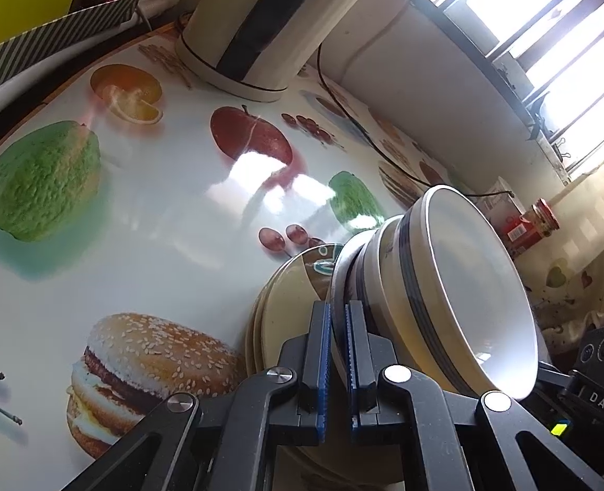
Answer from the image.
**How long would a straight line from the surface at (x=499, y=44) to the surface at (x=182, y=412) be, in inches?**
26.8 inches

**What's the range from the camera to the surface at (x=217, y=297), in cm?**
17.4 centimetres

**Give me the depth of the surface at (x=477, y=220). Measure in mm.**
167 millimetres

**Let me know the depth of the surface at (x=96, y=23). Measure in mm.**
209 millimetres

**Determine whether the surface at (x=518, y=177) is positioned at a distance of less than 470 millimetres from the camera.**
No

